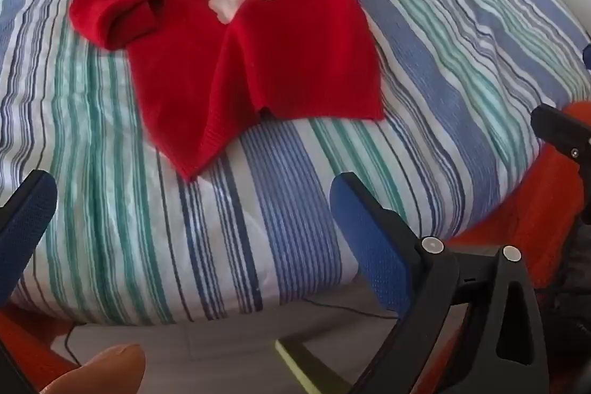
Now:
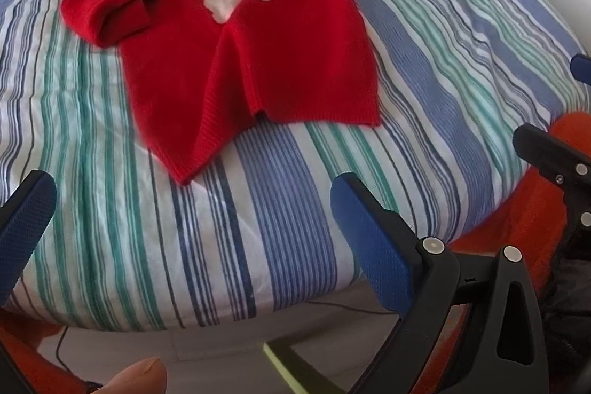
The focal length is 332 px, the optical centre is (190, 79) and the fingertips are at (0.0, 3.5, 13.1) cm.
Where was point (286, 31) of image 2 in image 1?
[290, 29]
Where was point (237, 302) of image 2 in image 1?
[244, 296]
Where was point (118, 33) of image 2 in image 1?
[125, 36]
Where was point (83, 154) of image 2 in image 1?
[93, 154]
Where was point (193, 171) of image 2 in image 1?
[200, 167]
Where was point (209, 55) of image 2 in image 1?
[213, 55]
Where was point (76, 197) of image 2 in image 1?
[86, 195]
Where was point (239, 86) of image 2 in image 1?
[243, 84]
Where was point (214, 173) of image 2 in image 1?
[220, 169]
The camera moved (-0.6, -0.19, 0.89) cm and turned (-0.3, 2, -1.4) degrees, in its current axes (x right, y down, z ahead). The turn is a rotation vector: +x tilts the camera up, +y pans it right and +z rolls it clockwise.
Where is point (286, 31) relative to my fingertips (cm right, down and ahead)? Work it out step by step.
In image 1: (290, 29)
Lens distortion: small
With the camera's turn undone = (290, 29) rotated by (0.3, -2, 1.4) degrees = (279, 30)
Shift in x = 279 - 286 = -7 px, too small to triangulate
Estimated depth ≈ 35.4 cm
Right of the camera ≈ 10.7 cm
Down from the camera ≈ -5.4 cm
From the fingertips = (right, down, depth) - fingertips = (10.7, -5.4, 35.4) - (0.0, 3.5, 13.1) = (10.7, -8.9, 22.3) cm
If I closed now, would that point be between the fingertips? no
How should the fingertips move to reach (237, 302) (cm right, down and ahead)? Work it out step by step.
In image 1: (244, 296)
Lens distortion: too large to triangulate
Estimated depth ≈ 20.9 cm
Right of the camera ≈ 3.6 cm
Down from the camera ≈ 16.9 cm
From the fingertips = (right, down, depth) - fingertips = (3.6, 16.9, 20.9) - (0.0, 3.5, 13.1) = (3.6, 13.4, 7.8) cm
If I closed now, would that point be between the fingertips? no
